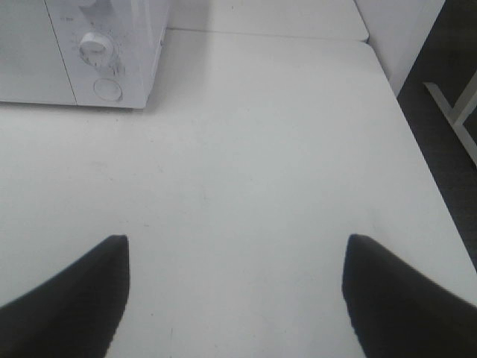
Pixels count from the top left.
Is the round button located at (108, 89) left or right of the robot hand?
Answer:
left
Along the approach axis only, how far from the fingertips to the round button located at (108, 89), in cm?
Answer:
40.1
